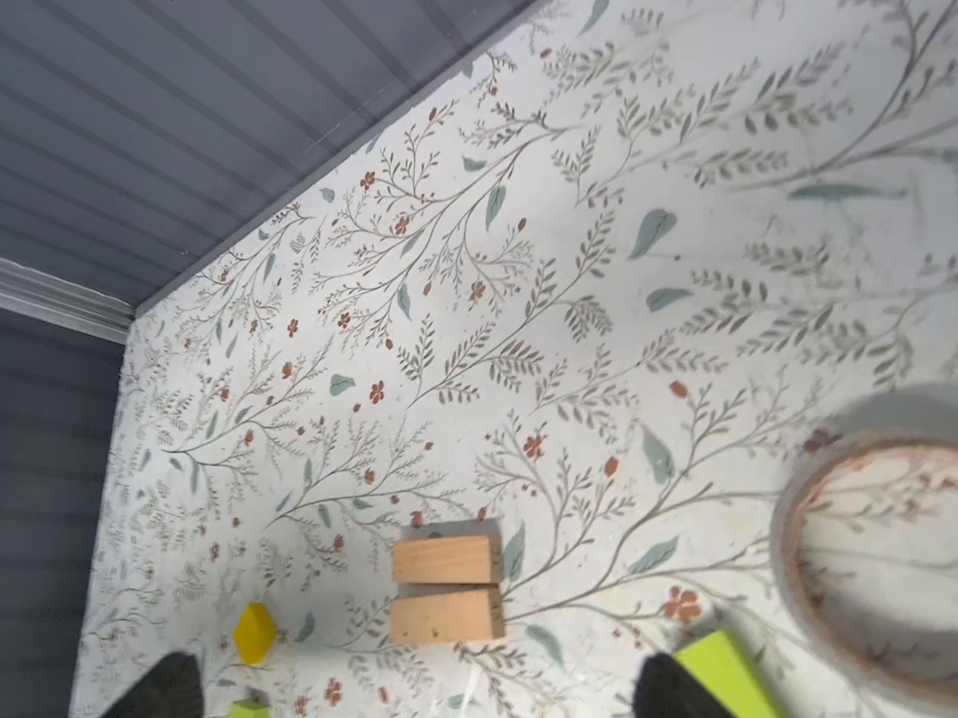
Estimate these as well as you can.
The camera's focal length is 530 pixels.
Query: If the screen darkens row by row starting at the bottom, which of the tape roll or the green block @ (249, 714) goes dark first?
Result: The green block.
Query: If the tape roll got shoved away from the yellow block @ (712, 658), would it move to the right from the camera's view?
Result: Yes.
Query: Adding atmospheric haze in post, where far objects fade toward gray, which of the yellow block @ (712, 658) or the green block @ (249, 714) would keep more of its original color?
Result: The yellow block.
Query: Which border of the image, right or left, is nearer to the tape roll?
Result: Right.
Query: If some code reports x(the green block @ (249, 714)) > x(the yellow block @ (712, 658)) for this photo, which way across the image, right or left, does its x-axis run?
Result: Left.
